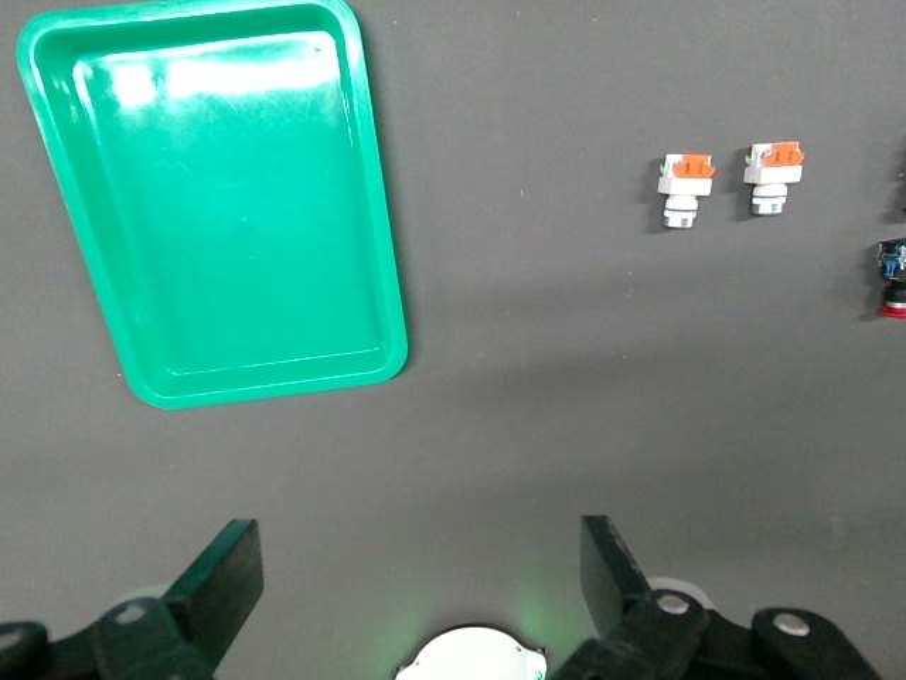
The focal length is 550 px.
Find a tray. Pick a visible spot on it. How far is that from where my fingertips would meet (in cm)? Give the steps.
Where the fingertips would meet: at (422, 553), depth ≈ 16.4 cm
Tray: at (205, 126), depth ≈ 46.5 cm
Ahead = object depth - fingertip depth = 46.5 - 16.4 = 30.1 cm
Right of the fingertips ≈ -20.4 cm
Down from the fingertips ≈ -24.9 cm
Total distance = √(ahead² + right² + down²) = √(30.1² + (-20.4)² + (-24.9)²) = 44.1 cm
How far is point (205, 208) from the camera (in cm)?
48.7
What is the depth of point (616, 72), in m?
0.47
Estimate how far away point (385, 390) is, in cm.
55.7
